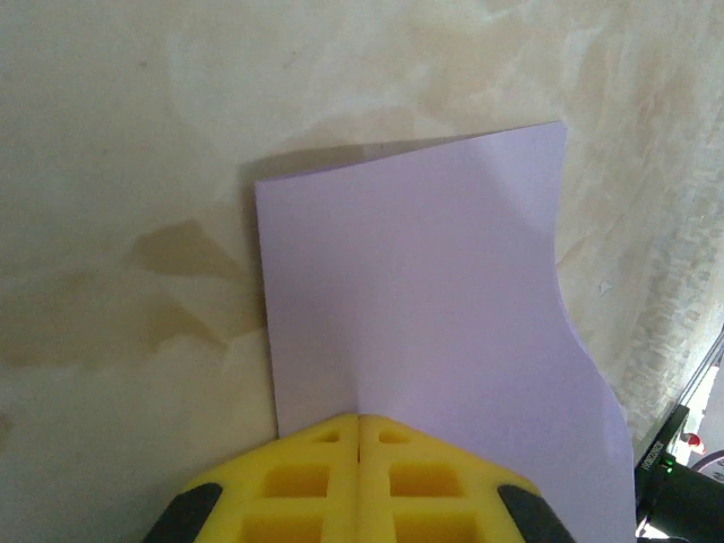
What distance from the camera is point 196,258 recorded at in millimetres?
60

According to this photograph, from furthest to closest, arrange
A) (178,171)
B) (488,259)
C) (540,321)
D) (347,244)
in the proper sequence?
1. (540,321)
2. (488,259)
3. (347,244)
4. (178,171)

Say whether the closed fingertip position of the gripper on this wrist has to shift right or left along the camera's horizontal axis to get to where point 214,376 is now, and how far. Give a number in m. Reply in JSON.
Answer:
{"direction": "left", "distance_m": 0.022}

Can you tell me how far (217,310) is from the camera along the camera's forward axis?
6.5 cm

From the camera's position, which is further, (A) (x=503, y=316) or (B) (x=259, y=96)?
(A) (x=503, y=316)

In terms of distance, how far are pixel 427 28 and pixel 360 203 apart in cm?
3.3

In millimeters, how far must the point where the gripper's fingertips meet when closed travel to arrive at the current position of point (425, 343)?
25

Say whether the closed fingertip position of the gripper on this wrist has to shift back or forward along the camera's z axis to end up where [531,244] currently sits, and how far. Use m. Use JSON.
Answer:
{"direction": "forward", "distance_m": 0.029}

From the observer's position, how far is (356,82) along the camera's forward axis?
0.230 ft

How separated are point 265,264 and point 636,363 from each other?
0.891ft

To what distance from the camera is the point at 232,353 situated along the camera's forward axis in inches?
2.70

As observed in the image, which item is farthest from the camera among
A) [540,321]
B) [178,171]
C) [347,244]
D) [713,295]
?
[713,295]

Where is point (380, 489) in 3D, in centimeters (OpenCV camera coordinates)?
(0.4, 3.1, 6.4)

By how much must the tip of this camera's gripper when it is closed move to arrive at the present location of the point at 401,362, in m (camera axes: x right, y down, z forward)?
(0.009, -0.016, 0.001)

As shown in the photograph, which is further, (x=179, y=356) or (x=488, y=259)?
(x=488, y=259)

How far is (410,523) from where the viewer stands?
0.195 ft

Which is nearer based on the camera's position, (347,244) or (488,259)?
(347,244)

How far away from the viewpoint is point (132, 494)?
2.51 inches

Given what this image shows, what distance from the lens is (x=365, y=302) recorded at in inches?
3.27

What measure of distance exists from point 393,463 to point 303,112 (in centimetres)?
5.6

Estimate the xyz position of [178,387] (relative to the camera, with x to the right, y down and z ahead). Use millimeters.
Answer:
(-26, 16, 64)

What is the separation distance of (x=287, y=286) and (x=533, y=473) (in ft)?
0.416

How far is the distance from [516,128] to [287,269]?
0.225ft

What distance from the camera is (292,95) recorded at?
6.3 cm

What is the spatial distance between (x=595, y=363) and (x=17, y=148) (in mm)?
222

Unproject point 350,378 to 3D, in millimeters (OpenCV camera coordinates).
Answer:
(-1, 20, 86)

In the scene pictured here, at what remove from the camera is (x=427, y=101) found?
3.23 inches
